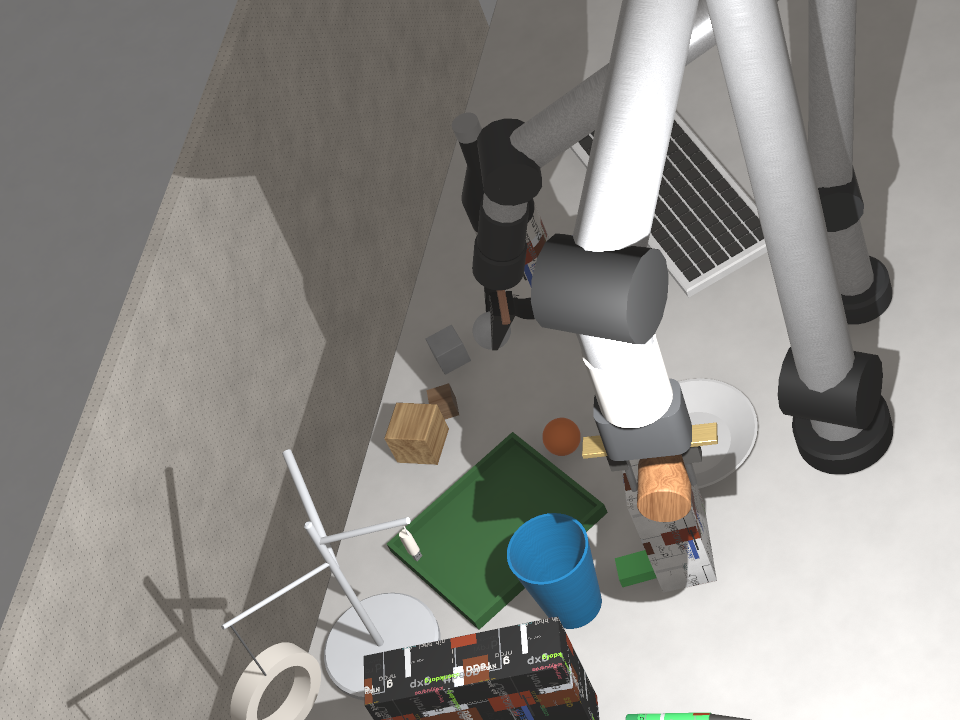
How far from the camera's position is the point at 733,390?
259.2 centimetres

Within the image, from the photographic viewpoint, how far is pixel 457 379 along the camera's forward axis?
2.743 m

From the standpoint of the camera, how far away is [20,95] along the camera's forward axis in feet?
14.480

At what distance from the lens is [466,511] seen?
2618 millimetres

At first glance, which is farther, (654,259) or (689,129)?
(689,129)

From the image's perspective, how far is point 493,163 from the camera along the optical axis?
235.5 cm

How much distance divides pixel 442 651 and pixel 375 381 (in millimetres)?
1163

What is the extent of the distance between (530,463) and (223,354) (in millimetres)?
536

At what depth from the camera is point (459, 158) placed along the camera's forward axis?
2964 millimetres

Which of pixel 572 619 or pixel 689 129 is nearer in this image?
pixel 572 619

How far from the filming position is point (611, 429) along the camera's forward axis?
2.025 m

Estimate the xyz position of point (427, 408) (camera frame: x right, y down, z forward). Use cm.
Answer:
(-5.9, 5.5, 266.3)

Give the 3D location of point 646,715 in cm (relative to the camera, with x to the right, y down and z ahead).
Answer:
(16.8, 35.9, 237.9)

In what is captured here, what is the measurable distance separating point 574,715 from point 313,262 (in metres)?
1.074

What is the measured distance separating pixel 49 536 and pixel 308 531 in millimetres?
388

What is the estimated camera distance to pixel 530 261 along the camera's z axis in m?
2.692

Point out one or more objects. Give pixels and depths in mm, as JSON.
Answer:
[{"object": "cube", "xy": [444, 400], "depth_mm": 2693}]
